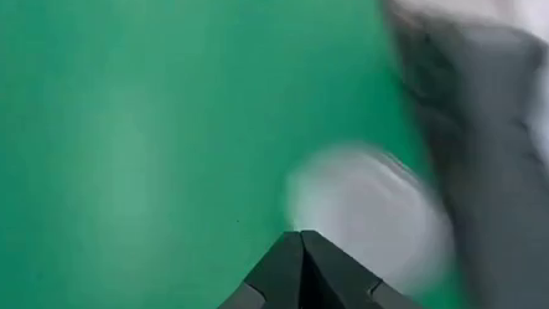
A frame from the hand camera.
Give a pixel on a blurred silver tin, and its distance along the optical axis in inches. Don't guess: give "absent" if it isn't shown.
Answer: (364, 207), 11 inches
